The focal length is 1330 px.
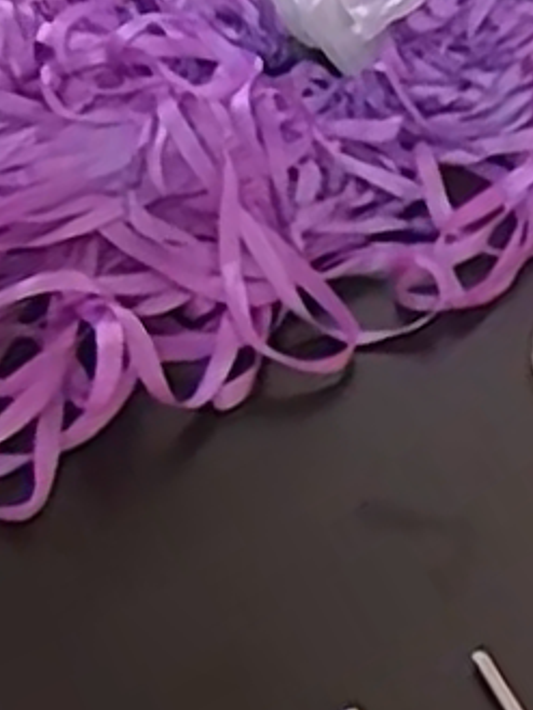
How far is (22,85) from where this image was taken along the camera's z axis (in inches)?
25.42

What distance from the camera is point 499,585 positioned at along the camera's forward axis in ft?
1.627

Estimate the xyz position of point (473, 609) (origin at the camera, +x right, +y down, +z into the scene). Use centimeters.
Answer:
(7.3, 8.9, 48.7)

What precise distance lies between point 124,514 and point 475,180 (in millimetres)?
255

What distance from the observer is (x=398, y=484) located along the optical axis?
1.741 feet

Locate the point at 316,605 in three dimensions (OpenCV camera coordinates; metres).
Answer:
(0.017, 0.087, 0.484)

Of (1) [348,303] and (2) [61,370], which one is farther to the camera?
(1) [348,303]

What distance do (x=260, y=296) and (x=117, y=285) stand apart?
0.064 metres

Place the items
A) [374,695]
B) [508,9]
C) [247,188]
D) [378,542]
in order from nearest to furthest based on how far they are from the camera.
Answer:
1. [374,695]
2. [378,542]
3. [247,188]
4. [508,9]

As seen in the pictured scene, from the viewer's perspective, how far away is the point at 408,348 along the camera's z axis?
1.939ft

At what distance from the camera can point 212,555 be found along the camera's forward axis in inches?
19.83

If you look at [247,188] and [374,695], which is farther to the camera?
[247,188]

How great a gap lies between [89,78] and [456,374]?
0.769ft

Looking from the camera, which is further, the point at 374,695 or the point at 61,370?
the point at 61,370

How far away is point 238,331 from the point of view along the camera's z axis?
0.560 metres

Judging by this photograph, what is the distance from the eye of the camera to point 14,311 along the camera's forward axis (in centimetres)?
57.0

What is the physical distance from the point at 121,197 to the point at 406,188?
142mm

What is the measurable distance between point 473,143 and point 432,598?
0.859 ft

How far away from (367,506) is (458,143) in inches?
9.08

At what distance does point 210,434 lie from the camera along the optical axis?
55.7 centimetres

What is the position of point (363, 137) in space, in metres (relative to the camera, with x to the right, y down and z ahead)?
(0.049, -0.110, 0.665)

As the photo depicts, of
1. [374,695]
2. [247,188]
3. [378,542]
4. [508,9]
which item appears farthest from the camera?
[508,9]

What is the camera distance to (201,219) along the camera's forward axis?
23.82 inches
